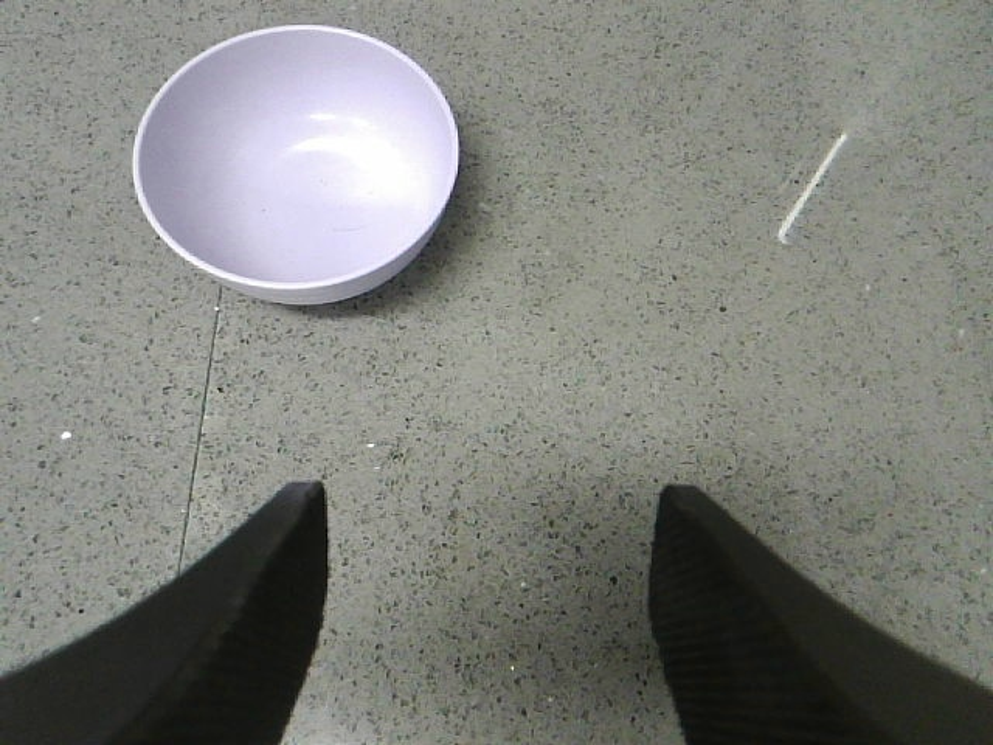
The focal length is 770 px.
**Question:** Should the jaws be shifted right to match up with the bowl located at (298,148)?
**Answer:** no

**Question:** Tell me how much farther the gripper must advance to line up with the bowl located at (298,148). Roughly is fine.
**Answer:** 11 inches

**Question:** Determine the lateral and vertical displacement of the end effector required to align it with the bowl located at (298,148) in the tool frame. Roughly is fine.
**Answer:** left 4 inches, up 1 inch

